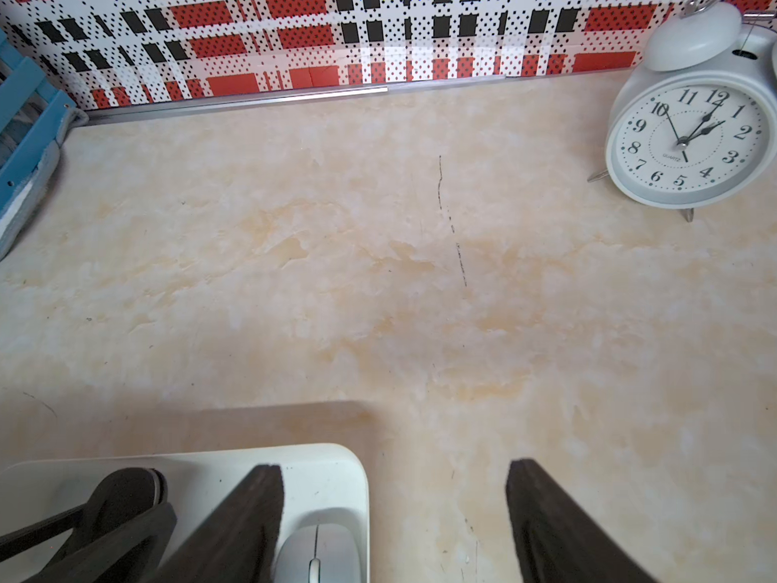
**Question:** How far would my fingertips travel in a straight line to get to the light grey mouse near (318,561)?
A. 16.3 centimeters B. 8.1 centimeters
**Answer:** A

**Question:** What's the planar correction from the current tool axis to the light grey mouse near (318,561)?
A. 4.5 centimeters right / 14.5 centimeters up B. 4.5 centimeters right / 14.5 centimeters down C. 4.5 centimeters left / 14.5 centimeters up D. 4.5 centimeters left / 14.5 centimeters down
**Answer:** D

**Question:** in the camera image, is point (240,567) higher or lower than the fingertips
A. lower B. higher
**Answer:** A

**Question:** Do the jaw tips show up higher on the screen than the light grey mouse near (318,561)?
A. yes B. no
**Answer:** A

